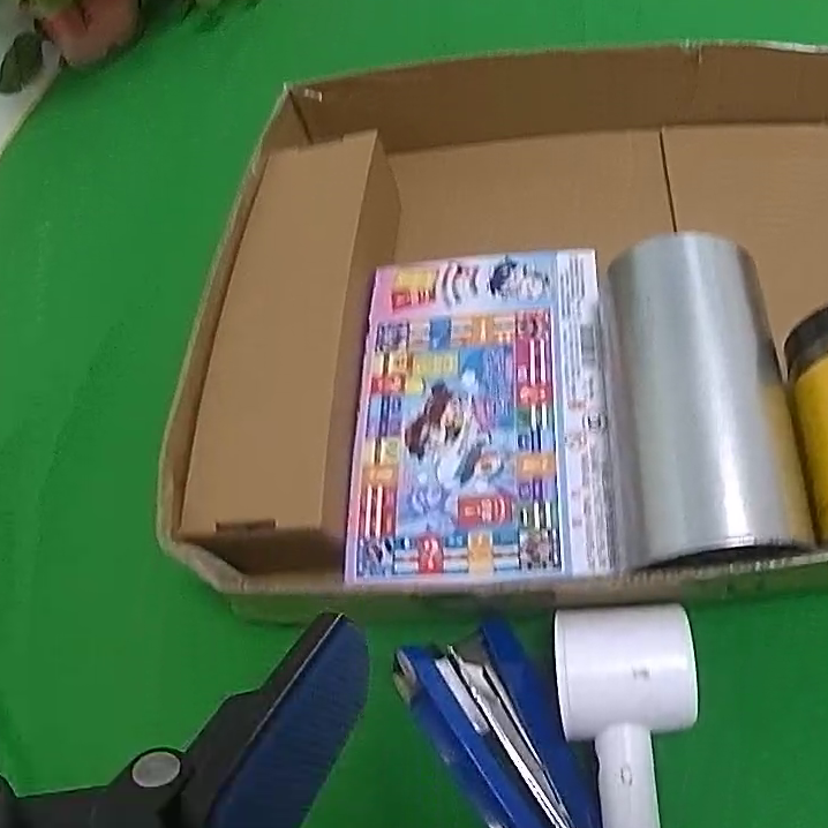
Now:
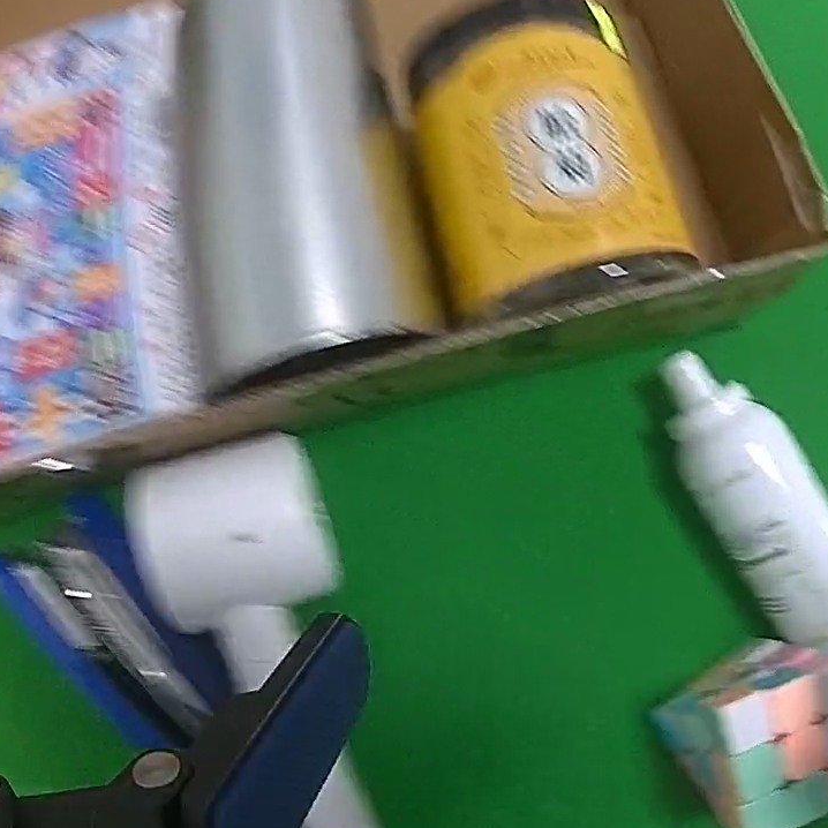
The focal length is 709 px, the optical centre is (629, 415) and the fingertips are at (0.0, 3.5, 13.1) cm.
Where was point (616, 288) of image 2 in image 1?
out of view
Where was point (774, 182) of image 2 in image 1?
out of view
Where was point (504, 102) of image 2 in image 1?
out of view
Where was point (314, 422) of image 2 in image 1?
[702, 599]
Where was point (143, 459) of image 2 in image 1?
[558, 604]
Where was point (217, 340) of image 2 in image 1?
[648, 532]
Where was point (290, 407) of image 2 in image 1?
[689, 585]
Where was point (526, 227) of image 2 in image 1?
out of view
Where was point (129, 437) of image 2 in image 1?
[551, 586]
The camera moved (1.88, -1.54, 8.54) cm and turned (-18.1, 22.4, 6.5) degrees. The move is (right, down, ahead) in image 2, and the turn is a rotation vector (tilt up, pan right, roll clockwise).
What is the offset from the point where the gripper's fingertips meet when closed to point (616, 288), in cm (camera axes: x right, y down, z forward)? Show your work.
Match in image 1: out of view, so can't triangulate
Depth by eye ≈ 21.4 cm
Right of the camera = (x - centre x) × depth / focal length = (616 - 629) × 21.4 / 709 = -0.4 cm
Down from the camera = (y - centre y) × depth / focal length = (288 - 415) × 21.4 / 709 = -3.8 cm
Offset = (right, down, depth) - fingertips = (-0.4, -3.8, 21.4) - (0.0, 3.5, 13.1) = (-0.4, -7.3, 8.3) cm
Between the fingers? no
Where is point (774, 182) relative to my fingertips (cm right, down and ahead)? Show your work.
Match in image 1: out of view, so can't triangulate
Depth by eye ≈ 27.3 cm
Right of the camera ≈ 5.9 cm
Down from the camera ≈ -9.5 cm
Offset = (right, down, depth) - fingertips = (5.9, -9.5, 27.3) - (0.0, 3.5, 13.1) = (5.9, -13.0, 14.2) cm
Between the fingers? no
